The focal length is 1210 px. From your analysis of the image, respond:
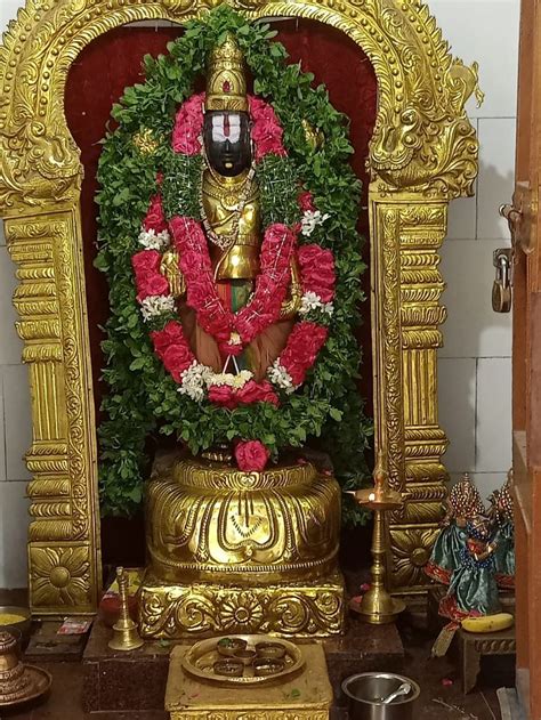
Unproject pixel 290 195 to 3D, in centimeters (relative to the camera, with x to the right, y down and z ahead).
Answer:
(7, -61, 448)

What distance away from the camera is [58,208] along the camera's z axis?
4629 millimetres

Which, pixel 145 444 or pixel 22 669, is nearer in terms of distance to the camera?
pixel 22 669

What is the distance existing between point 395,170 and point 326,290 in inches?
21.0

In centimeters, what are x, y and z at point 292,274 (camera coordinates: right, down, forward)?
(8, -32, 457)

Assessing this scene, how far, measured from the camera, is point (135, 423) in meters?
4.88

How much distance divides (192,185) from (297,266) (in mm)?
504

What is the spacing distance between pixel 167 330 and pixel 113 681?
1.29 metres

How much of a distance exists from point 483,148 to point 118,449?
2.01 metres

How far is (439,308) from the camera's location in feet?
15.5

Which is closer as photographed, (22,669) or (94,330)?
(22,669)

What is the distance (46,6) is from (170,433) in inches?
66.6

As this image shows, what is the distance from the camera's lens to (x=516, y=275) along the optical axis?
3320 millimetres

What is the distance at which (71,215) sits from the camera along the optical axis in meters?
4.63

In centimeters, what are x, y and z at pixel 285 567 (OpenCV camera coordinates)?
(6, 75, 436)

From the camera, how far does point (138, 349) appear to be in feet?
15.3

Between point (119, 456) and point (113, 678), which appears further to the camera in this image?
point (119, 456)

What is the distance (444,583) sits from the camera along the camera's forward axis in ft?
14.5

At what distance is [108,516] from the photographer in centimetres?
511

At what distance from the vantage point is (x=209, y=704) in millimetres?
3613

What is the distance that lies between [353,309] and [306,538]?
94 centimetres
